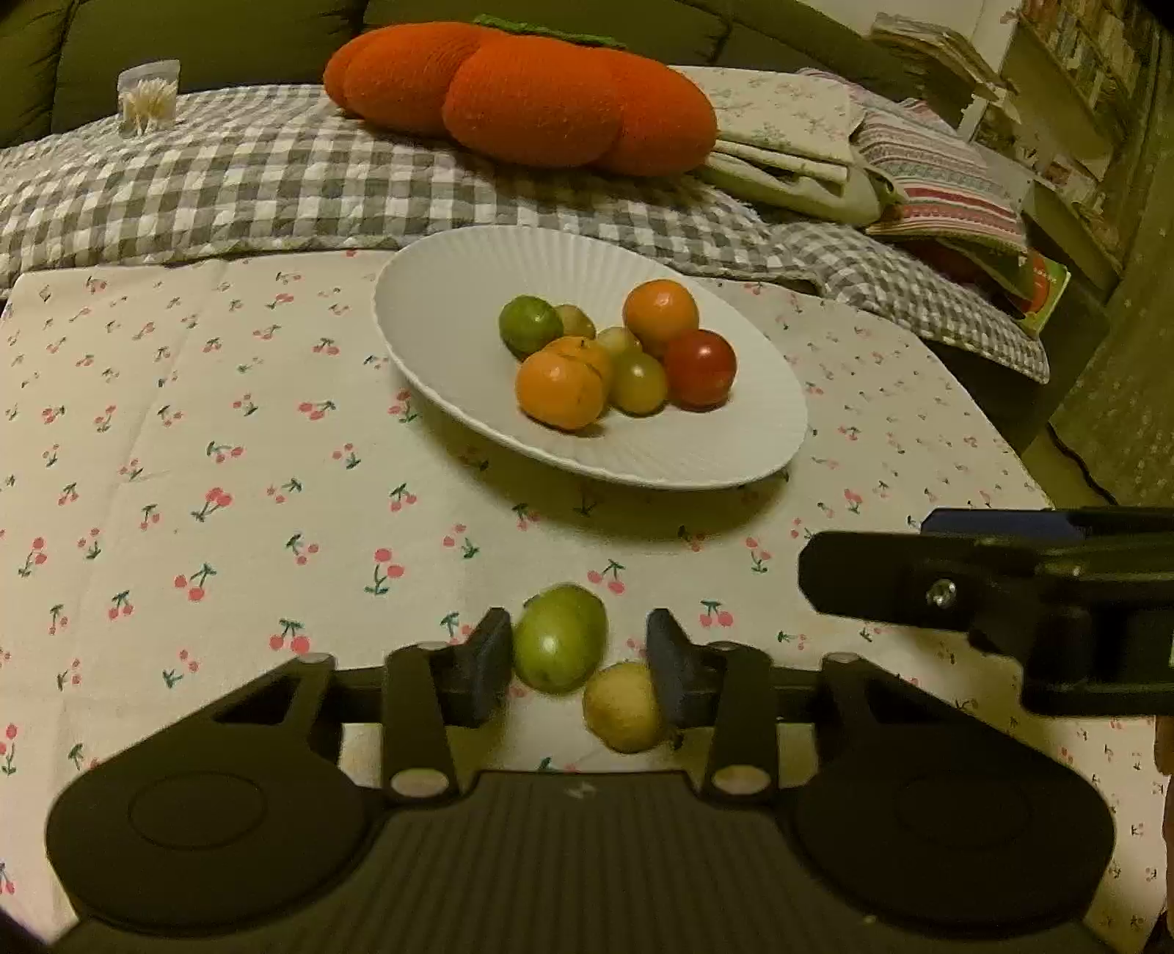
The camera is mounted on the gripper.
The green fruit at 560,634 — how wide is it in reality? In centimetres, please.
I'd estimate 2.7 cm.
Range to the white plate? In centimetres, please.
The camera is 24.7 cm from the white plate.
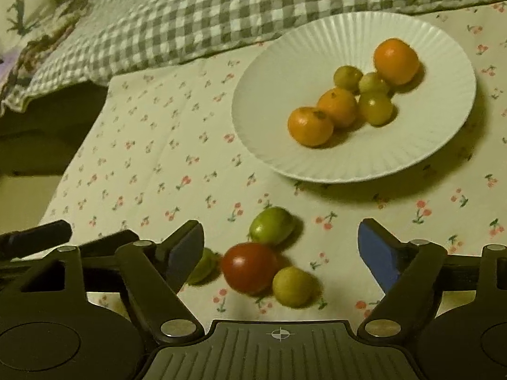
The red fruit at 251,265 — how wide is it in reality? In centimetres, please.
I'd estimate 3.7 cm.
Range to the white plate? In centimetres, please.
The camera is 34.3 cm from the white plate.
